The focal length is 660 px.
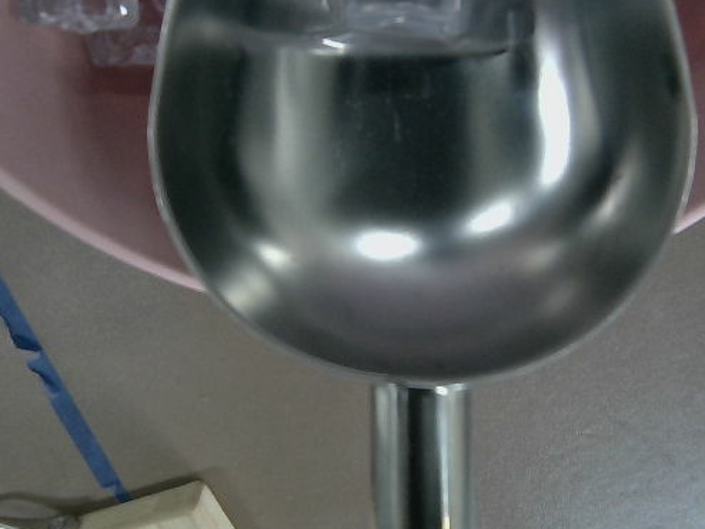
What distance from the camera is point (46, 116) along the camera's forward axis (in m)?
0.148

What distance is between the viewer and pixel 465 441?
10.5cm

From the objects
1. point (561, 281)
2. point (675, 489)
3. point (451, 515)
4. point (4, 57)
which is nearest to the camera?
point (451, 515)

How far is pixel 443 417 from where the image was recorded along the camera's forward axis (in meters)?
0.102

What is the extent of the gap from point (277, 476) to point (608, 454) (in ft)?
0.456

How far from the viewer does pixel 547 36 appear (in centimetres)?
12.8

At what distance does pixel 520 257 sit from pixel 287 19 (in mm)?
63

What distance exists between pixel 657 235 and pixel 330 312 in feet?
0.208

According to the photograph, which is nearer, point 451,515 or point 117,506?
point 451,515

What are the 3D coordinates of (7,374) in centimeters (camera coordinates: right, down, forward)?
(-14.1, 4.5, 27.2)

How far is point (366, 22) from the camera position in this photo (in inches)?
4.90

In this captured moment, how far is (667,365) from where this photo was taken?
0.828ft

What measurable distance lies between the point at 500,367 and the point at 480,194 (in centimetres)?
3.2

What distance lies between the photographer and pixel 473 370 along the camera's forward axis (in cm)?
10.9

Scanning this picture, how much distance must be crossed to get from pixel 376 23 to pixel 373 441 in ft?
0.251

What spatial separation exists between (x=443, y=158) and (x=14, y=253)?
0.622 feet

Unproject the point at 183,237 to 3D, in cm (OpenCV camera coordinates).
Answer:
(-3.0, -0.5, 11.8)

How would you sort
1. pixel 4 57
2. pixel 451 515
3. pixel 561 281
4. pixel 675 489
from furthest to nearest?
pixel 675 489 → pixel 4 57 → pixel 561 281 → pixel 451 515

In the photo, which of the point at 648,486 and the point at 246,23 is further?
the point at 648,486

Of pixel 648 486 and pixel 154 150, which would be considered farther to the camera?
pixel 648 486

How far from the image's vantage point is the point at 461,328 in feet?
0.373

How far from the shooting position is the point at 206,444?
0.925 ft

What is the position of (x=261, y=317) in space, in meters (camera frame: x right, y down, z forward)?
(-0.016, 0.009, 0.116)
